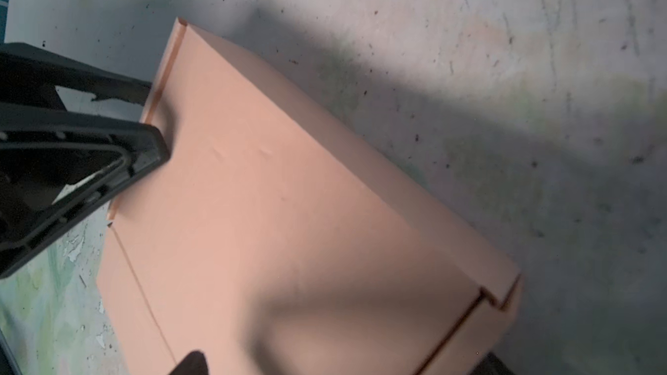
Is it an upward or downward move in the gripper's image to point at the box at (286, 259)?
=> Up.
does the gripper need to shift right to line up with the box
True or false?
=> False.
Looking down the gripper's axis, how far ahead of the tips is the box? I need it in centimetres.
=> About 1.8 centimetres.
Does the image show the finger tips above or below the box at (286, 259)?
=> Below.
